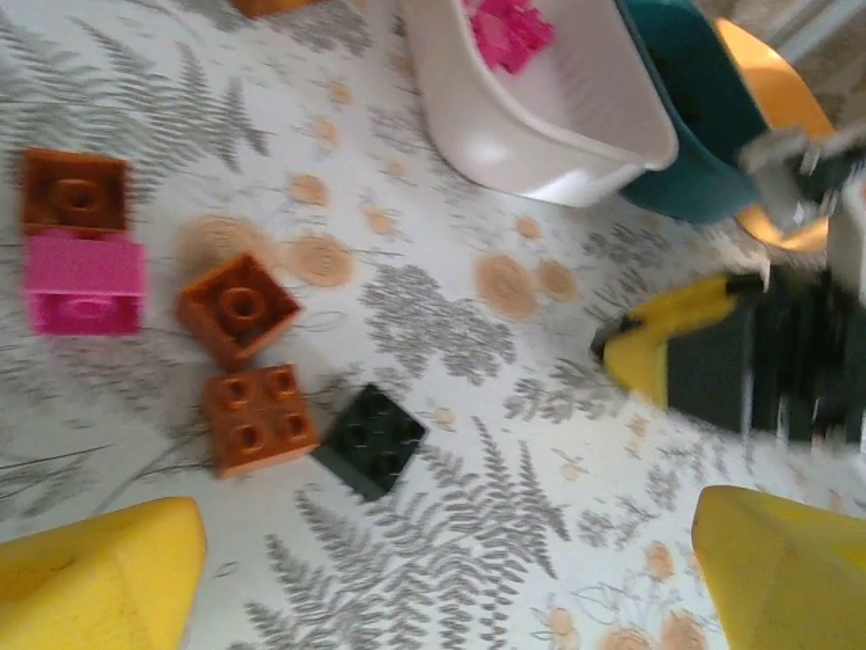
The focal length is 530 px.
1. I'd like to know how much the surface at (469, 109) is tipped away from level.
79 degrees
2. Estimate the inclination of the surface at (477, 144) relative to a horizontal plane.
78 degrees
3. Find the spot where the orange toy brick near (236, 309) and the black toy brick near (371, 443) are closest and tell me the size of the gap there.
3.6 centimeters
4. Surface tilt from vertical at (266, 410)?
88 degrees
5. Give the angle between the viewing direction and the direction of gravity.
40 degrees
